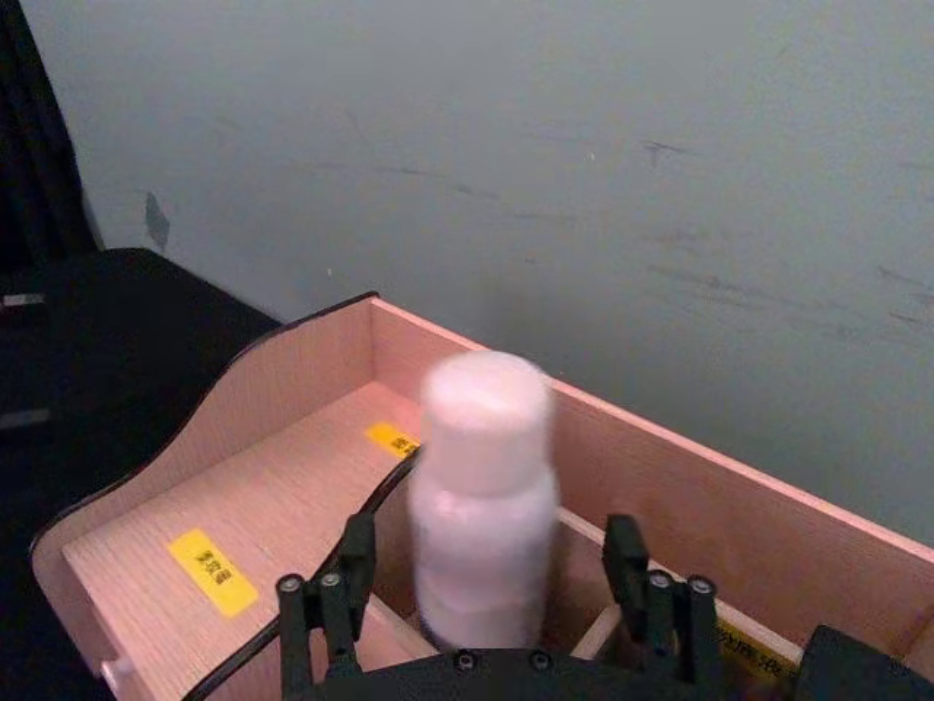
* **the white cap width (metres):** 0.033
